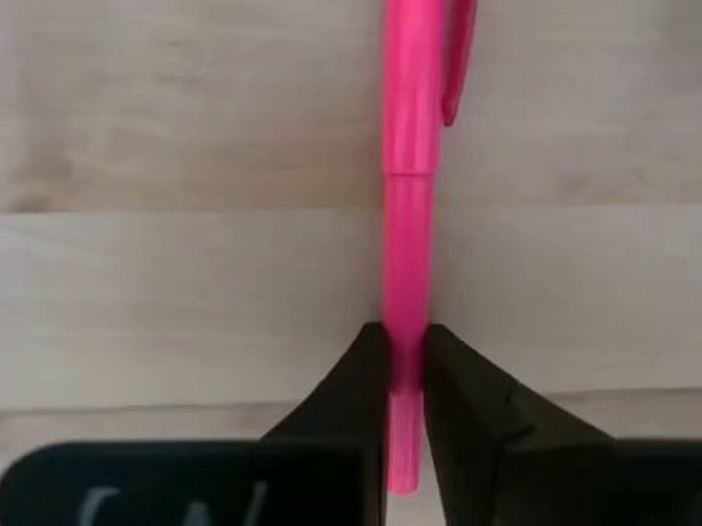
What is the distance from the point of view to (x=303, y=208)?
0.345 feet

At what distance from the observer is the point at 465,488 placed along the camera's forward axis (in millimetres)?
71

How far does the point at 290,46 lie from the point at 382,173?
0.105 ft

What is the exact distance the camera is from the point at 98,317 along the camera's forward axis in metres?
0.109

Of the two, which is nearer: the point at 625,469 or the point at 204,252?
the point at 625,469

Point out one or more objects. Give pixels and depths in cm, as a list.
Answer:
- pink marker (408, 174): 9.5 cm

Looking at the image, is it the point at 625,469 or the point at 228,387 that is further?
the point at 228,387

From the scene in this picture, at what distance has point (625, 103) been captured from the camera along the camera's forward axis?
0.102 m

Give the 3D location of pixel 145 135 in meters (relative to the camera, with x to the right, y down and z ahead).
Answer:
(-0.043, -0.027, 0.101)

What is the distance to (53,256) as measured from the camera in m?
0.106

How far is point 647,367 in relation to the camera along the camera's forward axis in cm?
11.7

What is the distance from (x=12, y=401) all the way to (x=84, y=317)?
1.11 inches

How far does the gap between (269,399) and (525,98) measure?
90 millimetres

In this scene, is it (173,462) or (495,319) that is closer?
(173,462)

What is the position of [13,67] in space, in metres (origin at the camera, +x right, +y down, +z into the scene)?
(-0.069, -0.040, 0.098)

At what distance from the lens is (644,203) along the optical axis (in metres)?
0.107

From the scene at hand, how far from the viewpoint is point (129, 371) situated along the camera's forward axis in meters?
0.112
